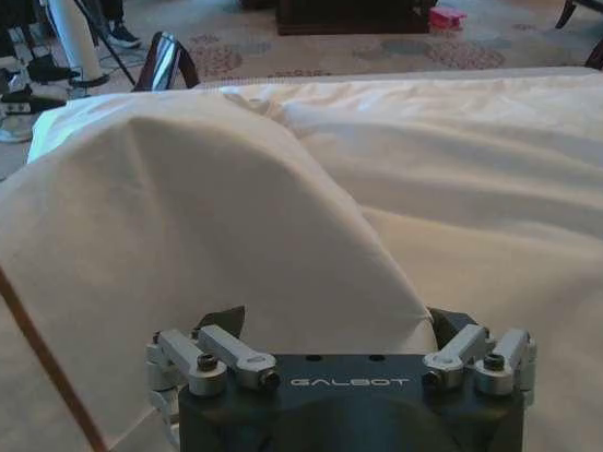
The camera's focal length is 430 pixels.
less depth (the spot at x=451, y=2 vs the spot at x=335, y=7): The spot at x=335, y=7.
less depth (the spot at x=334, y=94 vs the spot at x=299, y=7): The spot at x=334, y=94.
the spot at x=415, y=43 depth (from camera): 3.07 m.
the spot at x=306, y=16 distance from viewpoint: 3.31 m.
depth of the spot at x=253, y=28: 3.35 m.
